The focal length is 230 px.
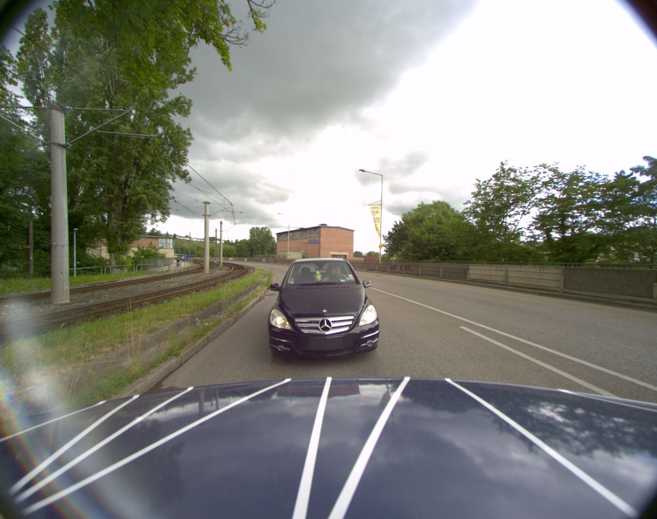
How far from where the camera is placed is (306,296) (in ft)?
13.3

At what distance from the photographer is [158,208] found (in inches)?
862

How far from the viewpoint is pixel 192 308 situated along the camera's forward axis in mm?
6436

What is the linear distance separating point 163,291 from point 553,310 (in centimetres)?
1624

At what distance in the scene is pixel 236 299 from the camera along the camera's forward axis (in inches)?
310

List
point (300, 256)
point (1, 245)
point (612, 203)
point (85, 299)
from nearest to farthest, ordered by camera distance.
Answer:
point (85, 299)
point (612, 203)
point (1, 245)
point (300, 256)

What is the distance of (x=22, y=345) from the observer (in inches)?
176

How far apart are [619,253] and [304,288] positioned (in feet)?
65.3

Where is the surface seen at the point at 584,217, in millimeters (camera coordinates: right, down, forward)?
(16343, -2872, 14776)

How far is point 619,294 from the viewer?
6.65m

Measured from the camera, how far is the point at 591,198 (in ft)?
41.3

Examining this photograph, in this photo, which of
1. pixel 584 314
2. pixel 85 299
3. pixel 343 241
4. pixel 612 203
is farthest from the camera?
pixel 343 241

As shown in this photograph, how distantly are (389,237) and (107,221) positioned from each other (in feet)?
108

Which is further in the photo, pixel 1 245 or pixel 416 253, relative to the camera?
pixel 416 253

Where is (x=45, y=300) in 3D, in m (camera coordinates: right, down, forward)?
(-10.75, 1.47, 8.72)

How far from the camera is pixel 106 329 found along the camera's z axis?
4727 millimetres

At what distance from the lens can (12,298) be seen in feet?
31.5

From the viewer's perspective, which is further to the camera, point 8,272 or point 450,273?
point 8,272

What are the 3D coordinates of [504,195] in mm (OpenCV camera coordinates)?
(12506, -4799, 16516)

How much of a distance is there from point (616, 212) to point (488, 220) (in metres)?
6.93

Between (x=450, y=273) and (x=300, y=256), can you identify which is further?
(x=300, y=256)

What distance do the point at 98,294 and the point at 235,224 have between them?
27.6 meters

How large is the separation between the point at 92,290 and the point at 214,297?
9824 millimetres
